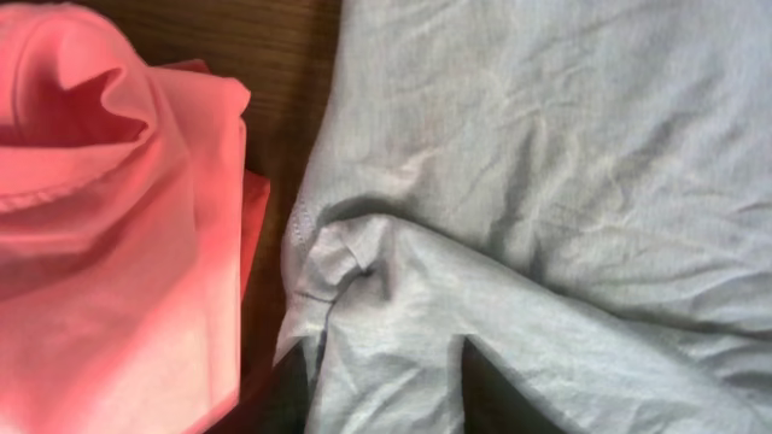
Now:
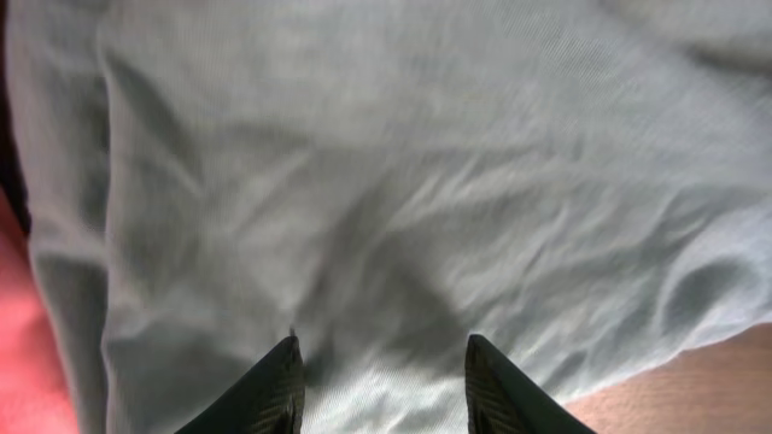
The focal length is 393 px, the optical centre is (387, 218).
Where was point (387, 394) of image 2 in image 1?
out of view
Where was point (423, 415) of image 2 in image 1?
out of view
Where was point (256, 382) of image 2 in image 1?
on the gripper
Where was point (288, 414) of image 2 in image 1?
on the gripper
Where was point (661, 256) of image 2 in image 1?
out of view
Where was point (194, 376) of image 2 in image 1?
out of view
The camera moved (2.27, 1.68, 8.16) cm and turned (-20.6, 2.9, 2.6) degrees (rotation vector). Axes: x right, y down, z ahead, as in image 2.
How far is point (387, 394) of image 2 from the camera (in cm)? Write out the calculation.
Match in image 1: out of view, so can't triangulate
Depth by eye ≈ 10.6 cm
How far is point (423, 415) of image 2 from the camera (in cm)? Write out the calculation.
Match in image 1: out of view, so can't triangulate
Depth by eye ≈ 11.1 cm
